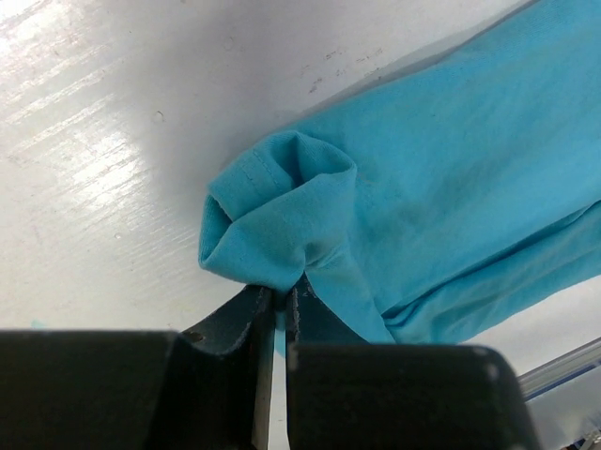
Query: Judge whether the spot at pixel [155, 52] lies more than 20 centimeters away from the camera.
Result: No
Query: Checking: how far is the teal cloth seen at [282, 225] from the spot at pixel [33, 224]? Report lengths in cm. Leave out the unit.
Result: 8.5
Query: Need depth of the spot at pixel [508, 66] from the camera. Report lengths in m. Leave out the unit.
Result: 0.132
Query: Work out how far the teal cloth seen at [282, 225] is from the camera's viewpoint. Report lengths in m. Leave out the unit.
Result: 0.125
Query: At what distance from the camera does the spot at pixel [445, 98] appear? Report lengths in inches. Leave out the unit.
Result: 5.3
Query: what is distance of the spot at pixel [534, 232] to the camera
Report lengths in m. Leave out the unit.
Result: 0.204
